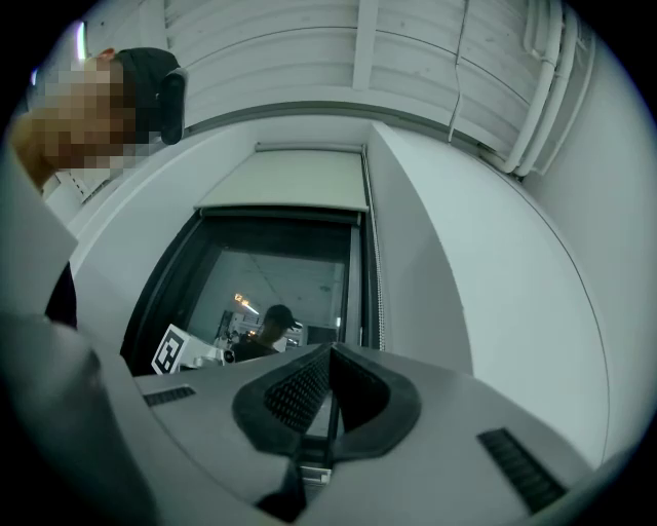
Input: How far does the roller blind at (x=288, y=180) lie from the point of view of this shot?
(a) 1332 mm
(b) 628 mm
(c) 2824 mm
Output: b
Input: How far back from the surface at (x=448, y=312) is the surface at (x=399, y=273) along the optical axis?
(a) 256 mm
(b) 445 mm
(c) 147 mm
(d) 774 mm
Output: c
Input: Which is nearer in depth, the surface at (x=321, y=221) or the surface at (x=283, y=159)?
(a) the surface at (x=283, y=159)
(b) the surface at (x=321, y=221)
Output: b
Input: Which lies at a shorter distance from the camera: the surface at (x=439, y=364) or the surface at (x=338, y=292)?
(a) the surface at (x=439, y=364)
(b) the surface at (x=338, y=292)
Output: a
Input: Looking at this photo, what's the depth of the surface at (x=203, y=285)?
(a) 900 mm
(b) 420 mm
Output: b
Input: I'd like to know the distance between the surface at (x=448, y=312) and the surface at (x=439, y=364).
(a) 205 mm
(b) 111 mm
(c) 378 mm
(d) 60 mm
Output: d
